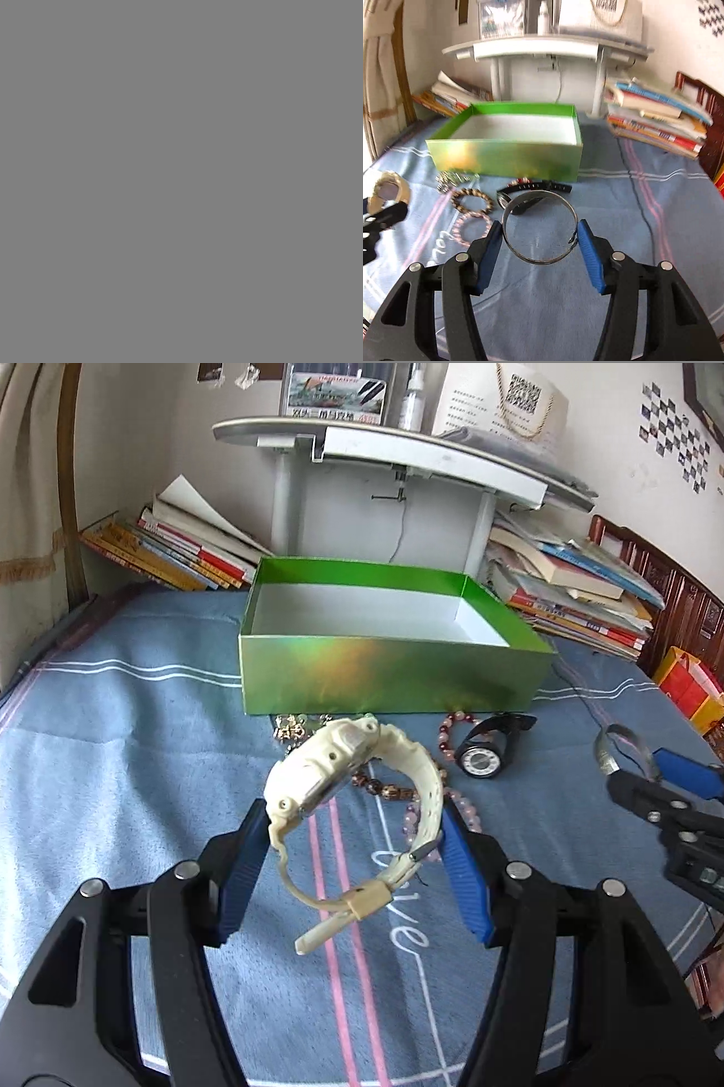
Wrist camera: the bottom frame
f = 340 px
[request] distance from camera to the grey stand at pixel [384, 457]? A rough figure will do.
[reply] about 25 cm
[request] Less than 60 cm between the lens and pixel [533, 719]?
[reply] yes
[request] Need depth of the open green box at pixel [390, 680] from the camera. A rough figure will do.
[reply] about 27 cm
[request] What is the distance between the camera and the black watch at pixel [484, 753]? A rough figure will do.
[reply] about 23 cm
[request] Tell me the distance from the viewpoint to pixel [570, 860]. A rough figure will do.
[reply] about 20 cm
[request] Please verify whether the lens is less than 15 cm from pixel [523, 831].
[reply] no
